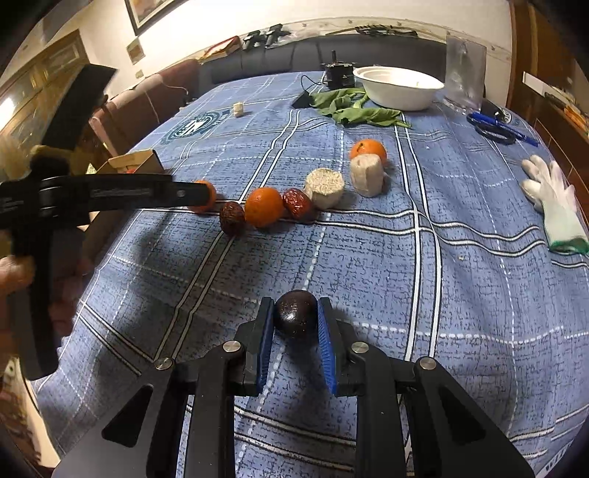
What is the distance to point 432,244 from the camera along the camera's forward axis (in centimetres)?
13.4

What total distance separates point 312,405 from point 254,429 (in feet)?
0.115

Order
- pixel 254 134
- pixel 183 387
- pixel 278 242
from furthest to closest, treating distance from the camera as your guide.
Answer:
pixel 254 134
pixel 278 242
pixel 183 387

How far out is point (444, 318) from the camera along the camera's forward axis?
0.350ft

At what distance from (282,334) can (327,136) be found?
0.217 meters

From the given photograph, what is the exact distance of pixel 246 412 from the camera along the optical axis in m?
0.098

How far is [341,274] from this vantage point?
0.140 metres

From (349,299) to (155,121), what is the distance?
173.7cm

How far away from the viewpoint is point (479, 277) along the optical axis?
0.371 ft

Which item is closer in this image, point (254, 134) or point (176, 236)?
point (176, 236)

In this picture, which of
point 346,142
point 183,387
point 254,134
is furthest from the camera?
point 254,134

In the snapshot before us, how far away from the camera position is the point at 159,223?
0.208m

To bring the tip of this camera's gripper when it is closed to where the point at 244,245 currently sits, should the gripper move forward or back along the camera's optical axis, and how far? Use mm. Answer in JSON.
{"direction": "forward", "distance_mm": 40}

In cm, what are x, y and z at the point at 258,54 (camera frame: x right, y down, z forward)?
(-20.1, -114.2, 98.1)

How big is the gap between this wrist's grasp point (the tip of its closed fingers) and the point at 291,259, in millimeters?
36

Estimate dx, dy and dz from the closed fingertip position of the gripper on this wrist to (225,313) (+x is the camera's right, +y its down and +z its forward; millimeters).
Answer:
(-44, 8, 9)

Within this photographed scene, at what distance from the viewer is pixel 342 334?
87 mm

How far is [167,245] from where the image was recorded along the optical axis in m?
0.186

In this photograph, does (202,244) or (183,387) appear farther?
(202,244)

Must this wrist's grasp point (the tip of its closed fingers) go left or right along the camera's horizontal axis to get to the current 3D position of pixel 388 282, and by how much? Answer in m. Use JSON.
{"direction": "right", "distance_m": 0.059}

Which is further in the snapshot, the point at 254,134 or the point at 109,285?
the point at 254,134

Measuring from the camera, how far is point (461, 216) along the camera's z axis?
14.3cm

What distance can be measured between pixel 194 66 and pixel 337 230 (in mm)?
1979

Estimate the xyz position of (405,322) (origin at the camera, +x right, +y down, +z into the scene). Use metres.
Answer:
(0.064, 0.044, 0.113)

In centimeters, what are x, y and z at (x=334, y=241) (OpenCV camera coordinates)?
(2.9, -0.3, 15.6)

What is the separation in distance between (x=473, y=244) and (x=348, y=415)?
0.141 metres

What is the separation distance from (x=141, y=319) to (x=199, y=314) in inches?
2.27
